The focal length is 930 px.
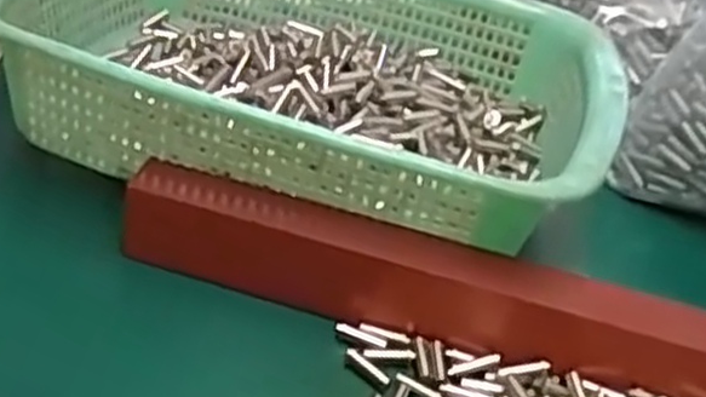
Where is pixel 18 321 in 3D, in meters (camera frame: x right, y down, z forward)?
(-0.148, 0.054, 0.404)

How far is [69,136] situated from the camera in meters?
0.41

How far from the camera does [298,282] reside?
389 millimetres

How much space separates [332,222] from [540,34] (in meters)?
0.20

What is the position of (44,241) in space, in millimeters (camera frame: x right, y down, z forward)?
(-138, 19, 409)

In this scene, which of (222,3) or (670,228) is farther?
(222,3)

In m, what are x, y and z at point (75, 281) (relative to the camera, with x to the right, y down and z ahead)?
(-0.123, 0.037, 0.408)

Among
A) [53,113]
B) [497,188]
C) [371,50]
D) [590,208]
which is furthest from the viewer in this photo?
[590,208]

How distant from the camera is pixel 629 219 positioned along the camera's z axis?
0.52m

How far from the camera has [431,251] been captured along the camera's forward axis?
38.3 centimetres

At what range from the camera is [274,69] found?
44.5 centimetres

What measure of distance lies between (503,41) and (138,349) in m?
0.27

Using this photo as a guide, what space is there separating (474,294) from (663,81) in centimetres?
20.3

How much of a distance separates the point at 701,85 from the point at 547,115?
8.0 cm

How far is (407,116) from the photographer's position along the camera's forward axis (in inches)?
17.85

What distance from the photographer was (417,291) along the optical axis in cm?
37.6

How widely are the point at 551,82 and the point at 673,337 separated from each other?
7.76 inches

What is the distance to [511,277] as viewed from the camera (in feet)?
1.23

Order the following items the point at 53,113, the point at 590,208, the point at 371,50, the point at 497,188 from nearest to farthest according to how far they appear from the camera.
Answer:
the point at 497,188, the point at 53,113, the point at 371,50, the point at 590,208

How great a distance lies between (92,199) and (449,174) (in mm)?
170

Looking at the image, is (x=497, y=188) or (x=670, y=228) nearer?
(x=497, y=188)

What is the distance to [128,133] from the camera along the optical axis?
39.9 cm

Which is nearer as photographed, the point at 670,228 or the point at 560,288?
the point at 560,288
